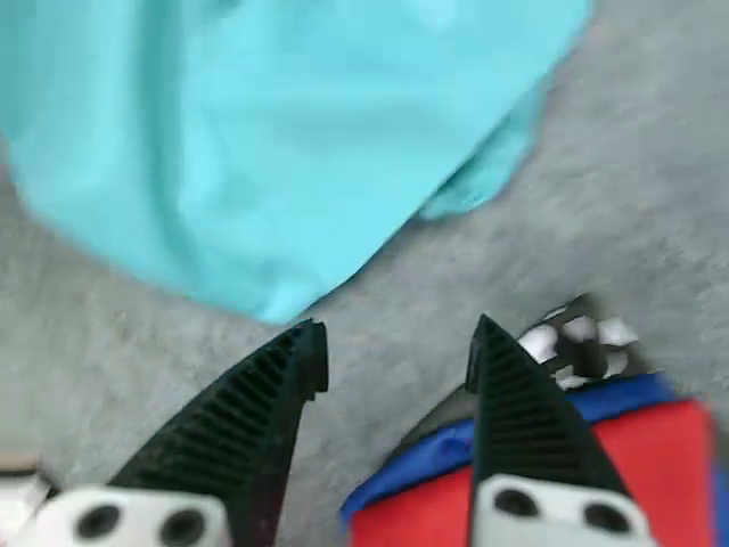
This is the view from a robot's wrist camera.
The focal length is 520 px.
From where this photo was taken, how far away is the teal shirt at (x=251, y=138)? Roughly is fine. 0.20m
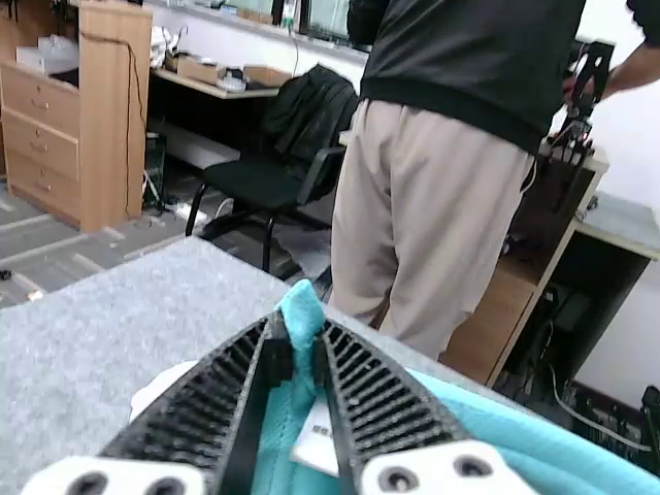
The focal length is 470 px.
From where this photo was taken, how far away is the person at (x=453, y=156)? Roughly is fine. 0.68m
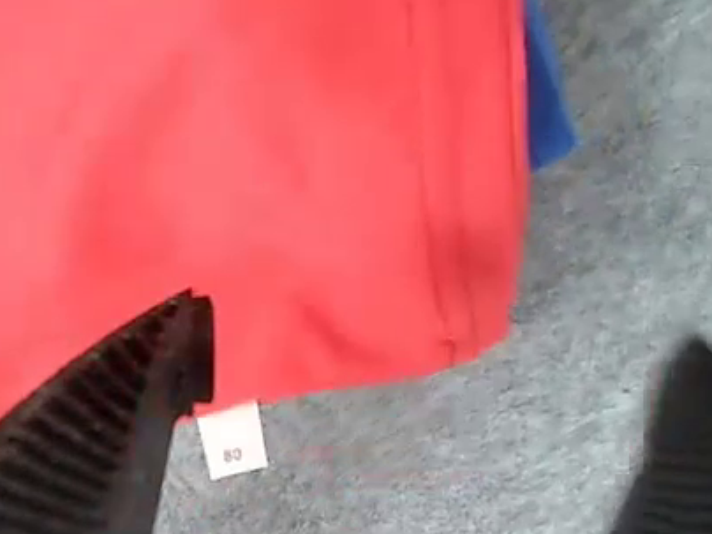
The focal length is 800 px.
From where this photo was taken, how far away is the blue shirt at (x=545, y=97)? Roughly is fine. 0.19m
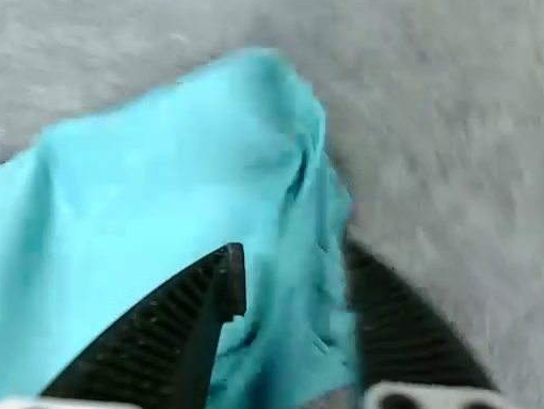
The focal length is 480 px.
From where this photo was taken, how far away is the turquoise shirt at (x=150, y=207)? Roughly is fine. 0.17m
